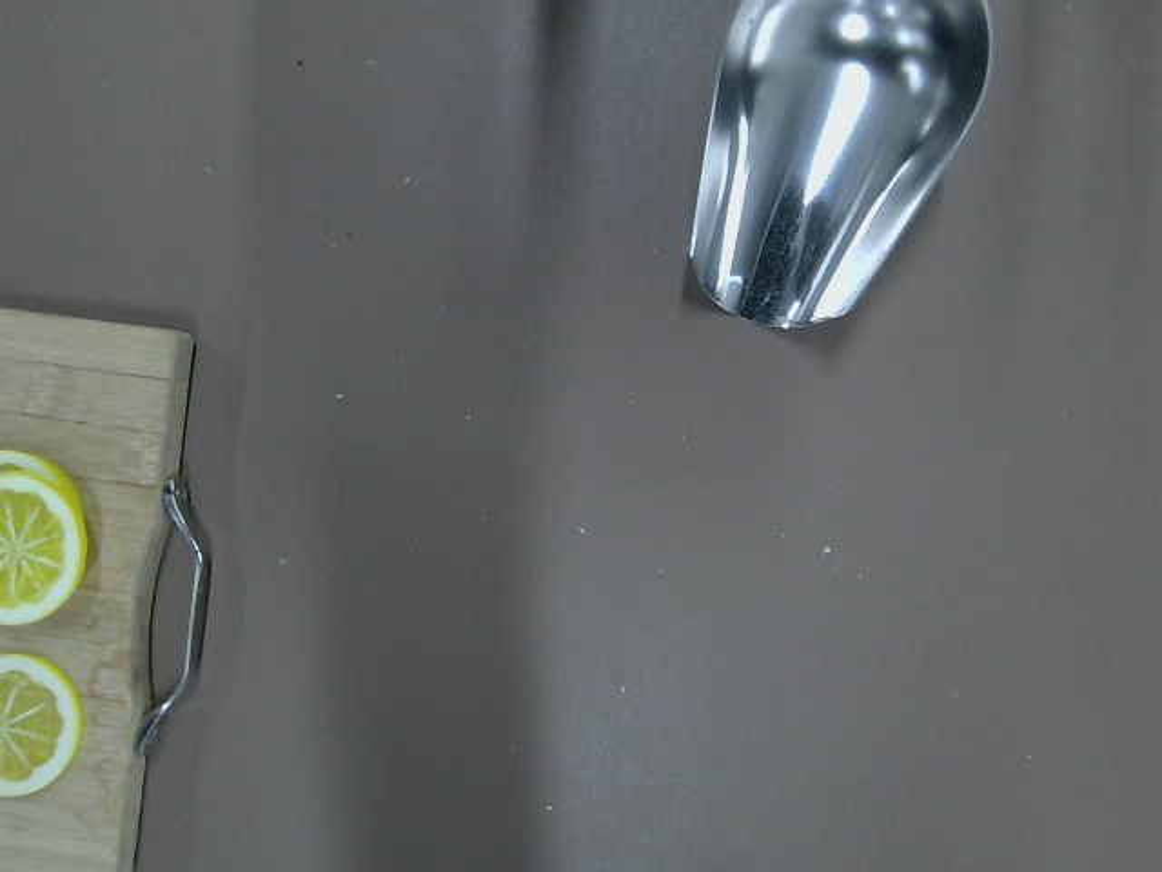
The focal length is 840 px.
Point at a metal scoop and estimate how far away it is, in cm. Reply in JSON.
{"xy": [834, 162], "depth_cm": 32.9}
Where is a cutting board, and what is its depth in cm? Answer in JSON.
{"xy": [91, 402], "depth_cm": 34.5}
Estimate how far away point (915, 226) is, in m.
0.351
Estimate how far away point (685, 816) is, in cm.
35.7
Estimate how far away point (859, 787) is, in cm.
35.5
